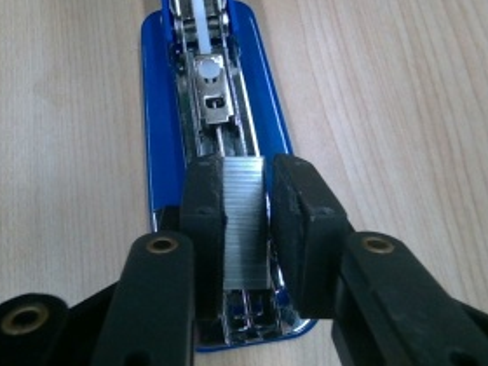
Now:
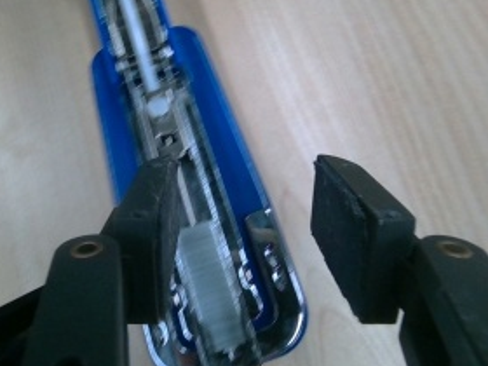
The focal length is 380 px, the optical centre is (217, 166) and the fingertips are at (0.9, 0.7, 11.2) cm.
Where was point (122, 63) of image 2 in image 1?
[178, 23]
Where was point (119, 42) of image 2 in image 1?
[178, 3]
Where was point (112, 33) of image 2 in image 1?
out of view
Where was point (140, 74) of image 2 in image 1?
[194, 36]
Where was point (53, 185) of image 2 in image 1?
[86, 137]
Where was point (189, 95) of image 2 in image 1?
[238, 67]
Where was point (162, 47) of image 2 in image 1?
[220, 14]
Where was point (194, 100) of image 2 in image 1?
[241, 74]
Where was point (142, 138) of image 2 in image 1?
[186, 100]
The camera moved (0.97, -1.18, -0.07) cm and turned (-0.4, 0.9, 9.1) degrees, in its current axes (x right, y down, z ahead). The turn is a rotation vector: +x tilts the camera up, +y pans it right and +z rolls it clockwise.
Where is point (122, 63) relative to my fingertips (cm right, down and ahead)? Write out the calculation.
Same point in image 1: (178, 23)
Lens distortion: small
Corrected for the turn = (178, 23) rotated by (0.4, -0.9, -9.1) degrees = (149, 28)
Shift in y = 28 - 63 = -35 px
Pixels from centre = 28 - 166 = -138 px
Depth = (focal length * move down - pixels from centre * move ahead) / shift = (380 * (-1.18) - (-138) * (-0.07)) / (-35) = (-448.4 - 9.66) / (-35) = -458.06 / (-35) = 13.1 cm
Right of the camera = (x - centre x) * depth / focal length = (122 - 217) * 13.1 / 380 = -3.3 cm
Down from the camera = (y - centre y) * depth / focal length = (63 - 166) * 13.1 / 380 = -3.6 cm
From the fingertips = (right, down, depth) - fingertips = (-3.3, -3.6, 13.1) - (0.9, 0.7, 11.2) = (-4.2, -4.3, 1.9) cm
If I closed now, would that point be between the fingertips? no
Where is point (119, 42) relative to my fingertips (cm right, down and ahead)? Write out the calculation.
Same point in image 1: (178, 3)
Lens distortion: small
Corrected for the turn = (178, 3) rotated by (0.4, -0.9, -9.1) degrees = (146, 8)
Shift in y = 8 - 42 = -34 px
Pixels from centre = 8 - 166 = -158 px
Depth = (focal length * move down - pixels from centre * move ahead) / shift = (380 * (-1.18) - (-158) * (-0.07)) / (-34) = (-448.4 - 11.06) / (-34) = -459.46 / (-34) = 13.5 cm
Right of the camera = (x - centre x) * depth / focal length = (119 - 217) * 13.5 / 380 = -3.5 cm
Down from the camera = (y - centre y) * depth / focal length = (42 - 166) * 13.5 / 380 = -4.4 cm
From the fingertips = (right, down, depth) - fingertips = (-3.5, -4.4, 13.5) - (0.9, 0.7, 11.2) = (-4.4, -5.1, 2.3) cm
If I closed now, would that point be between the fingertips? no
